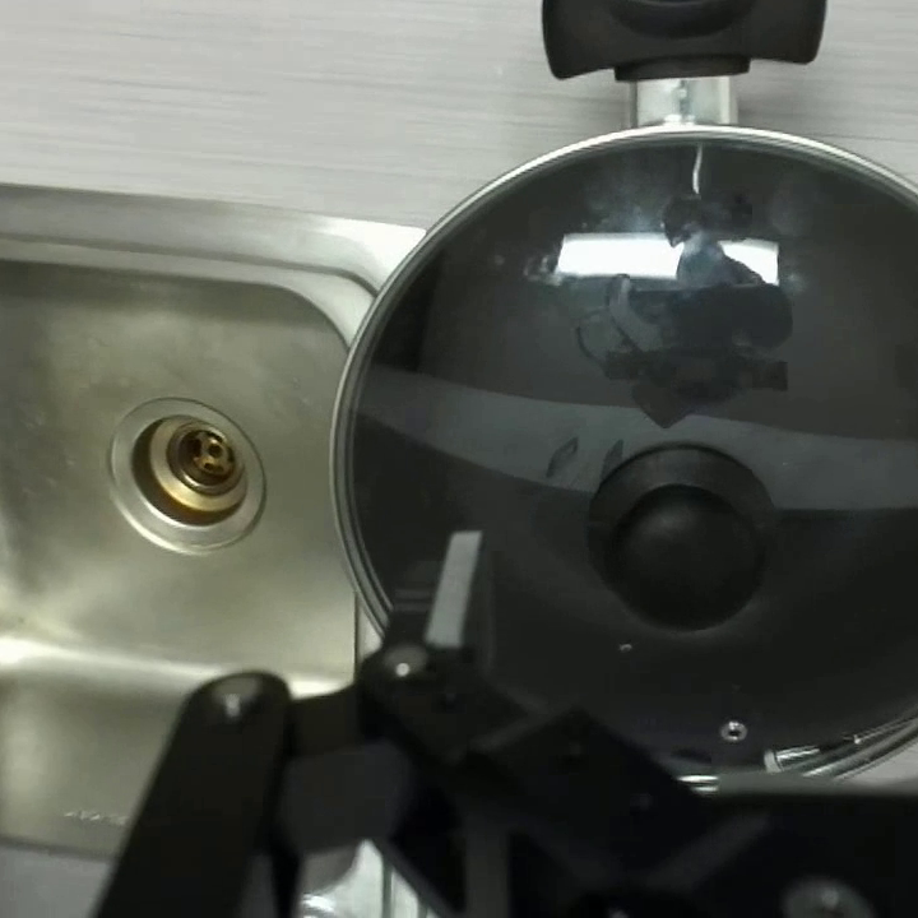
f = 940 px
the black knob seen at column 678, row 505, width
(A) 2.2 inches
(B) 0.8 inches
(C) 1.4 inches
A
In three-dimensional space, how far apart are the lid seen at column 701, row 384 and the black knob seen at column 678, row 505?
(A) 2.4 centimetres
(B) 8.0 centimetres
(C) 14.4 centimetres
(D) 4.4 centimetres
D
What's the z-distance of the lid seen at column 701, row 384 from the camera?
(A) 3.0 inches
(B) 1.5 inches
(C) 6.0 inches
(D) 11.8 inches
D
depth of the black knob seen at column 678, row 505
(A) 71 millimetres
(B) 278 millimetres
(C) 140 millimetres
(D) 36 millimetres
B
